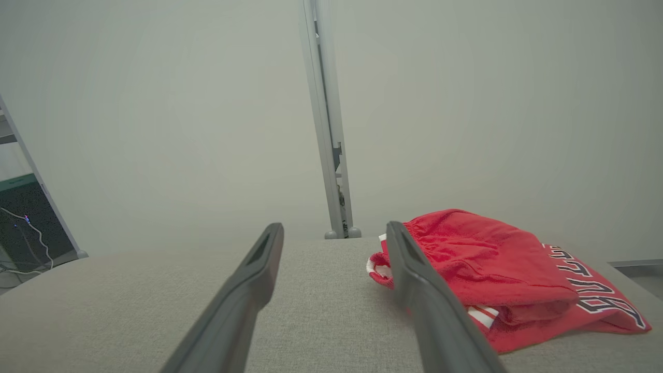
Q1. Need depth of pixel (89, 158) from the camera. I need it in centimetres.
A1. Roughly 78.1 cm from the viewpoint.

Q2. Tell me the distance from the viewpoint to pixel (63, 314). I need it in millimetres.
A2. 349 mm from the camera.

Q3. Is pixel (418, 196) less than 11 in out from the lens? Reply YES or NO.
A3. NO

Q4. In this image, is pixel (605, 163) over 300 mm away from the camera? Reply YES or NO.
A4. YES

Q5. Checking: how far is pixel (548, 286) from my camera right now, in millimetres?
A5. Estimated at 214 mm.

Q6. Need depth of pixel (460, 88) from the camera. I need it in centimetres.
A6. 60.2 cm or so.

